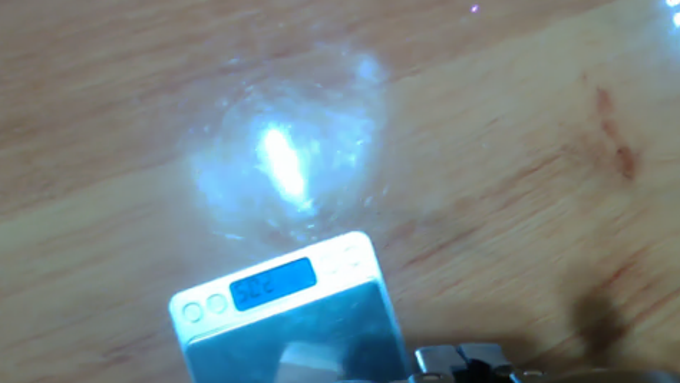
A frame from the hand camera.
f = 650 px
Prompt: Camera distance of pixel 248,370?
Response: 0.318 meters, roughly.

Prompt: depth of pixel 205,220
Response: The camera is 0.338 meters from pixel 205,220.

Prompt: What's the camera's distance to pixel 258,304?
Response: The camera is 0.325 meters from pixel 258,304.

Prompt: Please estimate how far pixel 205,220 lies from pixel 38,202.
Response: I'd say 0.085 meters.

